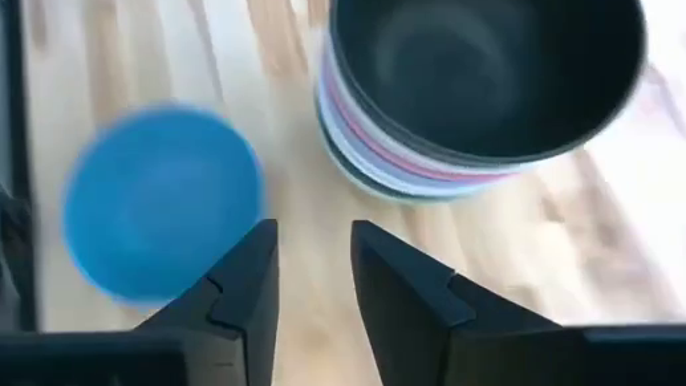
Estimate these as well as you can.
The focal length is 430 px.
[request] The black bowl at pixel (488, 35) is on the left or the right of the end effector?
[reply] right
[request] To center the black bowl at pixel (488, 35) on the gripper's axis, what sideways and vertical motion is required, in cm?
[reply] right: 12.0cm / up: 3.7cm
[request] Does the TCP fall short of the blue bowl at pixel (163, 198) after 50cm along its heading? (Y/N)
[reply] N
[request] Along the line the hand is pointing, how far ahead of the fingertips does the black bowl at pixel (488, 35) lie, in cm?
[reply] 19.3cm
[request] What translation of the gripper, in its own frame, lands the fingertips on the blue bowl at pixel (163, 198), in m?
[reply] left: 0.115m / down: 0.100m / forward: 0.239m
